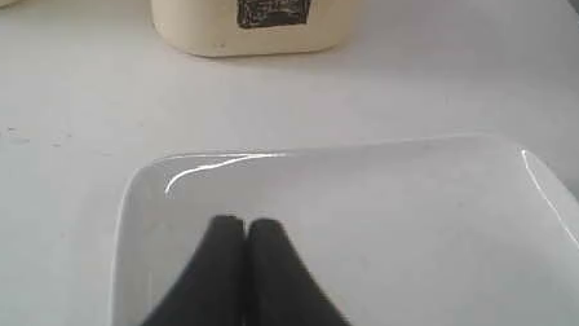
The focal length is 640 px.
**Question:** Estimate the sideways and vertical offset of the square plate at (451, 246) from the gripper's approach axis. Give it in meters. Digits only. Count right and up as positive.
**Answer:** 0.112, -0.123

